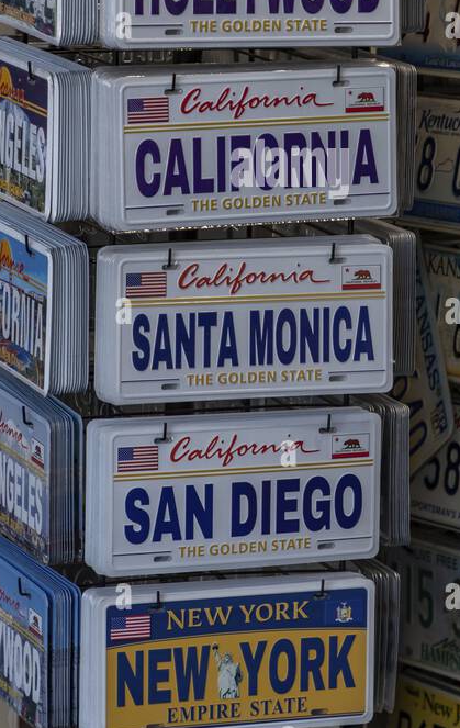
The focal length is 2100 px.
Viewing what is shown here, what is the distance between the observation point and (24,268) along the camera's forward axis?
9.44 ft

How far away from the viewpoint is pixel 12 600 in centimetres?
298

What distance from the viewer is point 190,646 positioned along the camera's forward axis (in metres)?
2.85

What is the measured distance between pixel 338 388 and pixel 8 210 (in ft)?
1.88

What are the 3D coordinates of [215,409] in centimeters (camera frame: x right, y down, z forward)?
(-2, 6, 300)

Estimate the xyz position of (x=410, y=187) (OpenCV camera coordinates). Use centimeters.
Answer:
(25, -25, 291)

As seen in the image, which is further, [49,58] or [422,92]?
[422,92]

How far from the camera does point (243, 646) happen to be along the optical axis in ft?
9.40

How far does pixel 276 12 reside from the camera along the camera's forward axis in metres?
2.71

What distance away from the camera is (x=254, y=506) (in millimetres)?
2834

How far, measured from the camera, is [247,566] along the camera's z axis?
286 cm

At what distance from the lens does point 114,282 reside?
2.72 meters

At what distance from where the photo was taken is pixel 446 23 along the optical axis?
344 centimetres

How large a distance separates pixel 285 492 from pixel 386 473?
0.60 ft

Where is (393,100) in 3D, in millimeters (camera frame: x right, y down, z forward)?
(219, -353, 2796)

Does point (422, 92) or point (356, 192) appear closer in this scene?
point (356, 192)

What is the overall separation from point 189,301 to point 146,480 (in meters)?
0.24

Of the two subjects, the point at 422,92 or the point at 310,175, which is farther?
the point at 422,92

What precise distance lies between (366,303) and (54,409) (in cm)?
45

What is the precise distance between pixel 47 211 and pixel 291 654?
0.69 meters

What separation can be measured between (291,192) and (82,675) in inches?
27.8
